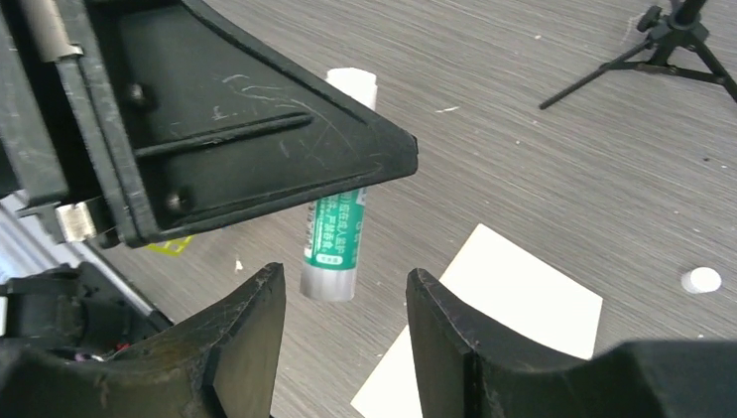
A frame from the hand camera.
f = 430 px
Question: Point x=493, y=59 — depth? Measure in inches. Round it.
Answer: 19 inches

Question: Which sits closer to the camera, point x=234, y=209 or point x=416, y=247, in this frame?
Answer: point x=234, y=209

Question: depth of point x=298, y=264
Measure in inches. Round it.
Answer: 18 inches

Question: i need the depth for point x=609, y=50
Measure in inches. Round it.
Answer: 18 inches

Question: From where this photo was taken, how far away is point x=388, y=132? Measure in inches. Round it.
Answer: 5 inches

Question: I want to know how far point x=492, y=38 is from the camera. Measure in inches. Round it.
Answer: 19 inches

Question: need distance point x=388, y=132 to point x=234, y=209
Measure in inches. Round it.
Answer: 2 inches

